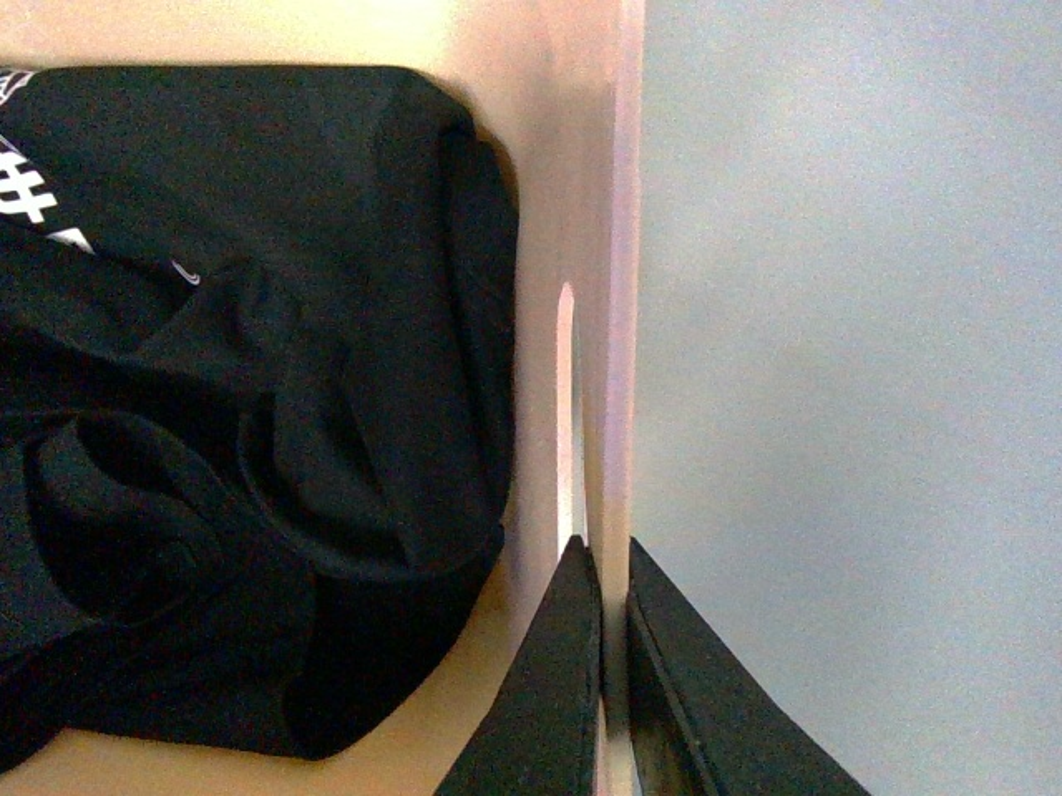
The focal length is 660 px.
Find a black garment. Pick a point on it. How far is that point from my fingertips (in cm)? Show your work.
Where the fingertips would meet: at (583, 554), depth ≈ 10.0 cm
Black garment: at (256, 393), depth ≈ 23.4 cm
Ahead = object depth - fingertip depth = 23.4 - 10.0 = 13.4 cm
Right of the fingertips ≈ -10.6 cm
Down from the fingertips ≈ -2.7 cm
Distance = √(ahead² + right² + down²) = √(13.4² + (-10.6)² + (-2.7)²) = 17.3 cm
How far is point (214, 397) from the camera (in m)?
0.239
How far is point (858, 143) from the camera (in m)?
0.322
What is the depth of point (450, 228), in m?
0.198
